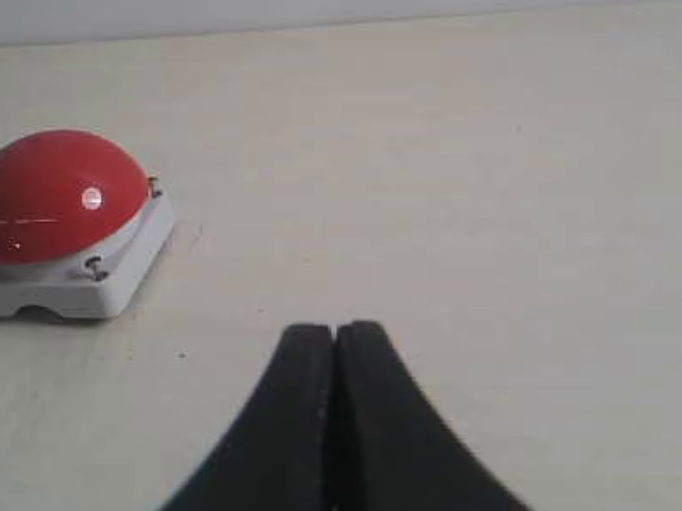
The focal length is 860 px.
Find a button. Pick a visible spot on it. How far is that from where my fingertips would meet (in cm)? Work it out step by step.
Where the fingertips would meet: pixel (336, 391), depth ~ 12.0 cm
Button: pixel (53, 197), depth ~ 40.1 cm
Ahead = object depth - fingertip depth = 40.1 - 12.0 = 28.1 cm
Right of the fingertips ~ -12.8 cm
Down from the fingertips ~ -1.2 cm
Distance = sqrt(ahead**2 + right**2 + down**2) = sqrt(28.1**2 + (-12.8)**2 + (-1.2)**2) = 30.9 cm
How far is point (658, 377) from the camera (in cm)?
34.9
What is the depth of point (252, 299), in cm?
41.8
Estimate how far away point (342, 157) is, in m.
0.519
